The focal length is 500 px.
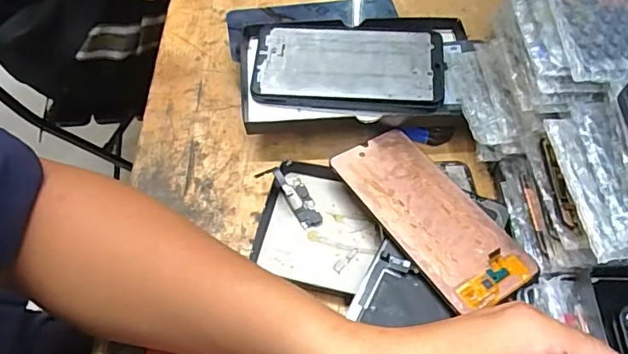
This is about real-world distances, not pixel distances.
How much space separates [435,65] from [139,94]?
45.8 cm

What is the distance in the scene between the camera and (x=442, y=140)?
0.420 m

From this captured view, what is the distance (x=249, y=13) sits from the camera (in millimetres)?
473

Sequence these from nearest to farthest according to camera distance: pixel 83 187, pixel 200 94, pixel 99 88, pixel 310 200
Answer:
pixel 83 187
pixel 310 200
pixel 200 94
pixel 99 88

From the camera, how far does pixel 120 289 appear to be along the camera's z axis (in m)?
0.275

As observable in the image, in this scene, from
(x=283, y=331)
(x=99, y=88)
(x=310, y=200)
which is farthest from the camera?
(x=99, y=88)

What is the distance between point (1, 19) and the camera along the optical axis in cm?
58.6

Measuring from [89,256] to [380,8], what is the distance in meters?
0.342

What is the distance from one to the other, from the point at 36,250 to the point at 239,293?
4.77 inches

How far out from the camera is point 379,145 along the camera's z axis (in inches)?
15.30

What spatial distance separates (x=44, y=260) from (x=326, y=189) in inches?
7.82

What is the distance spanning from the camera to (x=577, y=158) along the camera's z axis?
0.288 m

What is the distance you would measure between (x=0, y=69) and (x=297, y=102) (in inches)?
19.64

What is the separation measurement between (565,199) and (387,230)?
0.112m

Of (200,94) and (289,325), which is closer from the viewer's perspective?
(289,325)

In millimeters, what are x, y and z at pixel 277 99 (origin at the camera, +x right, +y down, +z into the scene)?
(-29, -63, 404)

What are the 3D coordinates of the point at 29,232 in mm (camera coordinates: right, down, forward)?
(-161, 31, 283)

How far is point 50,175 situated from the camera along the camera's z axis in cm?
30.6

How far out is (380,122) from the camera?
0.394 meters

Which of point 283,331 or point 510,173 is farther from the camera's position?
point 510,173

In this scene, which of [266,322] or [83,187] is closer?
[266,322]

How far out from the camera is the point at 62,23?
616mm

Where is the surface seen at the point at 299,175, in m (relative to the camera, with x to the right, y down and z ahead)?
(-0.011, -0.001, 0.395)
